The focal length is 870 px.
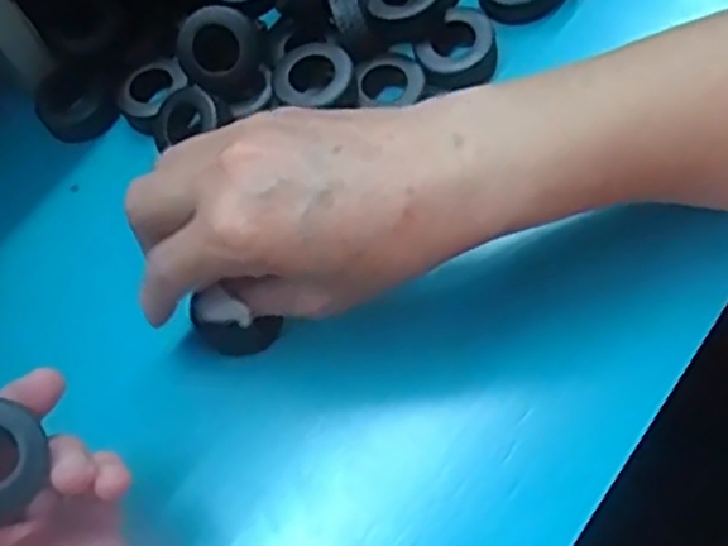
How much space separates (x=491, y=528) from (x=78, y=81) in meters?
0.298

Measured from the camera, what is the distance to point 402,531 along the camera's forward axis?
0.317m

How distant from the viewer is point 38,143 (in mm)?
440

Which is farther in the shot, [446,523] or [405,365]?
[405,365]

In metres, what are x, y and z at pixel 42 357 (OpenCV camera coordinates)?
(-0.150, 0.039, 0.399)

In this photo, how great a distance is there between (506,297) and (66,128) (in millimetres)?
242

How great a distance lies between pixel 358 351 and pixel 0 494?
0.494 feet

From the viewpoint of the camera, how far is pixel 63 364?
400 mm

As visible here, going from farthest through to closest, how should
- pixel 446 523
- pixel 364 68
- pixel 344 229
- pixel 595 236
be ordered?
pixel 364 68, pixel 595 236, pixel 446 523, pixel 344 229

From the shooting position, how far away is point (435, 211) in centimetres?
28.5

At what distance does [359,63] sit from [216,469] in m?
0.197

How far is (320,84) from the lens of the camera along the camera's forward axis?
412mm

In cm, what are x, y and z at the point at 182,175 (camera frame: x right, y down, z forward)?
(-6.3, -3.4, 29.8)

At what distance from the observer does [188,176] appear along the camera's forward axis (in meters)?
0.296

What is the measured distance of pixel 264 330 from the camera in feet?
1.146

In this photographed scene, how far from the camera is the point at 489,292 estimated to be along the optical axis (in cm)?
35.8

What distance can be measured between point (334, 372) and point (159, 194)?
0.352ft

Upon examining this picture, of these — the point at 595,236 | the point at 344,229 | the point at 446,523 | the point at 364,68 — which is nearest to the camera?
the point at 344,229

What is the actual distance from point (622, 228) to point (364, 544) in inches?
6.25

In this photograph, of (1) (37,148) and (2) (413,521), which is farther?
(1) (37,148)

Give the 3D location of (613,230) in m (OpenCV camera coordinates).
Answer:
(0.100, -0.017, 0.350)

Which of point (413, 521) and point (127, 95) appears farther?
point (127, 95)

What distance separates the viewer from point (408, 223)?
286mm
